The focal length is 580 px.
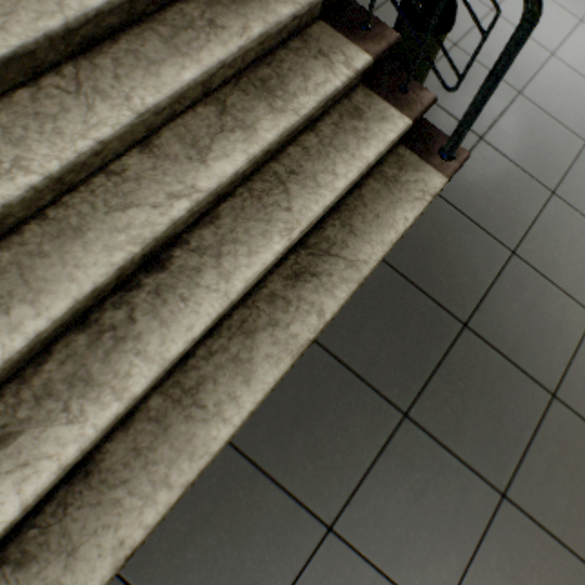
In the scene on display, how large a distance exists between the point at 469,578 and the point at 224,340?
1263 millimetres

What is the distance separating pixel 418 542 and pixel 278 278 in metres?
1.12

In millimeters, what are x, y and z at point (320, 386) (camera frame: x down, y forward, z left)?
(359, 2436, -132)

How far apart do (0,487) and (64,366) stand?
1.14 feet

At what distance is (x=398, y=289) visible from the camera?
2.63 metres

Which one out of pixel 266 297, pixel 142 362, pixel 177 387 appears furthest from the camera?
pixel 266 297

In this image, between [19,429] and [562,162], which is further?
[562,162]

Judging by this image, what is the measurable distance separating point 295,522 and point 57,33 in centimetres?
181

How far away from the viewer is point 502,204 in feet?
9.45

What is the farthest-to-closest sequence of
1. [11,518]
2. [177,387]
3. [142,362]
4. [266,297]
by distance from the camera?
[266,297], [177,387], [142,362], [11,518]

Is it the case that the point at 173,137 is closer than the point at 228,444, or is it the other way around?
the point at 173,137

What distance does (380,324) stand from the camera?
2.56 m

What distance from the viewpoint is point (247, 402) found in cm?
221

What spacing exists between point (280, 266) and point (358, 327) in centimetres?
44

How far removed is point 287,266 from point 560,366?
1341 mm

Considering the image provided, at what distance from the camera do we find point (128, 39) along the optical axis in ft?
6.81

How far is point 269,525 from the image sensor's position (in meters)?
2.24

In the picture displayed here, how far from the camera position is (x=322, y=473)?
232 centimetres

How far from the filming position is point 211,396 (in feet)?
7.22

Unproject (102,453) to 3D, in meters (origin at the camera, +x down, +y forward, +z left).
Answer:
(0.49, 2.10, 0.58)

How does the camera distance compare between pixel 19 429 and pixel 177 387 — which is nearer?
pixel 19 429

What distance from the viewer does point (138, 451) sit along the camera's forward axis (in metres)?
2.11

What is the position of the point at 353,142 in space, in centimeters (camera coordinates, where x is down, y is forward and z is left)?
(-66, 247, -27)
